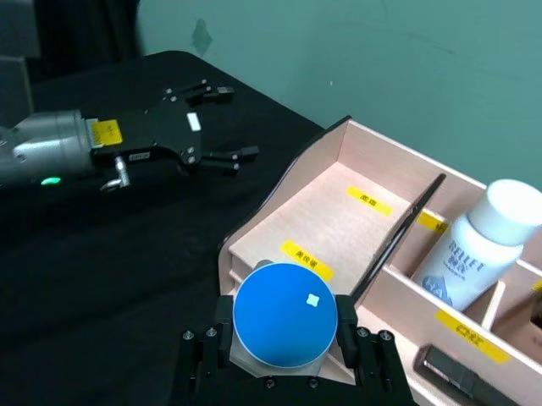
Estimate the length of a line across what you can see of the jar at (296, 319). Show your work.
True size ≈ 4.7 cm
Edges: (233, 319), (337, 319)
Apparent size = 337 - 233 = 104 px
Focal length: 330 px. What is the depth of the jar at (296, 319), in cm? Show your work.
Distance from the camera = focal length × true size / apparent size = 330 × 4.7 / 104 = 14.9 cm
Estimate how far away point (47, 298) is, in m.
0.327
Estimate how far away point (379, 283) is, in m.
0.268
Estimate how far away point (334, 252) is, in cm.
29.1
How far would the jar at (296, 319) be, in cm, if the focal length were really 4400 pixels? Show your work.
Distance from the camera = focal length × true size / apparent size = 4400 × 4.7 / 104 = 198.8 cm
